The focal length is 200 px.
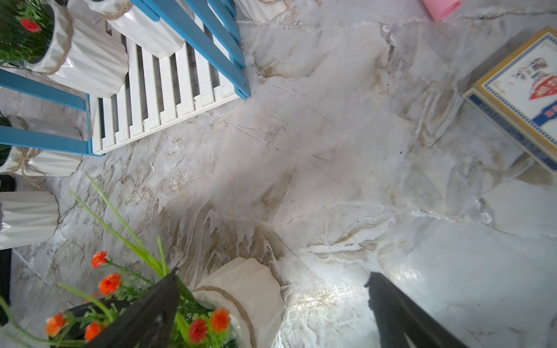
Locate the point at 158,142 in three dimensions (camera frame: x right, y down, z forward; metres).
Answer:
(-0.175, -0.042, 0.294)

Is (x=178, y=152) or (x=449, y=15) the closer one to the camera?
(x=449, y=15)

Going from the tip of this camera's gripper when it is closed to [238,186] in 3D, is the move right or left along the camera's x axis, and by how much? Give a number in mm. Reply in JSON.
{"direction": "left", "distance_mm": 46}

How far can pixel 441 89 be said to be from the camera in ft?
0.592

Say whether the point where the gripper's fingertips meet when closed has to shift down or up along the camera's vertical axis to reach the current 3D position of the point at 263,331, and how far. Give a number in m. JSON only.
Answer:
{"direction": "down", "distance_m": 0.073}

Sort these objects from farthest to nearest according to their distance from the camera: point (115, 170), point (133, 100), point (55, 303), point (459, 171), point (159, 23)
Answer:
1. point (55, 303)
2. point (115, 170)
3. point (133, 100)
4. point (159, 23)
5. point (459, 171)

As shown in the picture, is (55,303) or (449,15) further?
(55,303)

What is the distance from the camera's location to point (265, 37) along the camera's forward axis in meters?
0.244

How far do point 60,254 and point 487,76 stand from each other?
635mm

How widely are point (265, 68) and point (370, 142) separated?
0.488 ft

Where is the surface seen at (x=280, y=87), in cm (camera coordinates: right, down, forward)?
(0.7, -9.4, 23.3)

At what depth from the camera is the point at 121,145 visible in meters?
0.306

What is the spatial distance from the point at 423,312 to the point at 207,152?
251mm

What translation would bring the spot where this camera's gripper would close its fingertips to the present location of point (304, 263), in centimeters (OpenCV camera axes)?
(3.2, 4.2, 11.6)

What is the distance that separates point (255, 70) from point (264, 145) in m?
0.091

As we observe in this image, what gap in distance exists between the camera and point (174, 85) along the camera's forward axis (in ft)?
0.897

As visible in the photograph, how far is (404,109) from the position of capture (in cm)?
18.9

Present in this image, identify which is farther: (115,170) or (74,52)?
(115,170)

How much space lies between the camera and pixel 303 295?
21.0cm

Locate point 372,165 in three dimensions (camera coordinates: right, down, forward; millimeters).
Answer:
(98, -7, 196)

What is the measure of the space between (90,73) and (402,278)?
0.436 m

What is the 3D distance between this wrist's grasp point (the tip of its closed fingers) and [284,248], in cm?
12.9

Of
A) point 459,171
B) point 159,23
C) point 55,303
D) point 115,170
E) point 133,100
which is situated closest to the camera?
point 459,171

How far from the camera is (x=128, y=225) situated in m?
0.303

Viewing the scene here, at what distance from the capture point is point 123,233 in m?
0.306

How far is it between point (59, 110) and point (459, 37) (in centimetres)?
63.8

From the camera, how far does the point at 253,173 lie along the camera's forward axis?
0.239m
